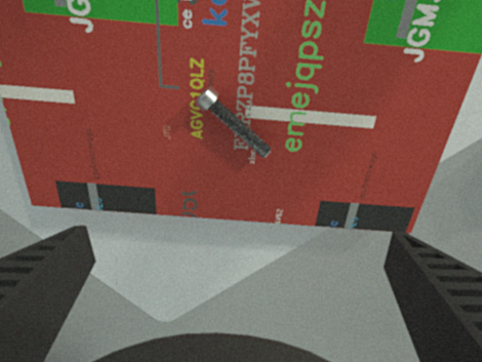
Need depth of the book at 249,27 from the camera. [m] approx. 0.154 meters
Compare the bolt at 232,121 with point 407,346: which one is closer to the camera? the bolt at 232,121
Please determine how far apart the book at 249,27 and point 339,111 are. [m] approx. 0.063 meters
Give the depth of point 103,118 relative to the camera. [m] approx. 0.180 meters
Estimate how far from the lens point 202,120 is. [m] approx. 0.178 meters
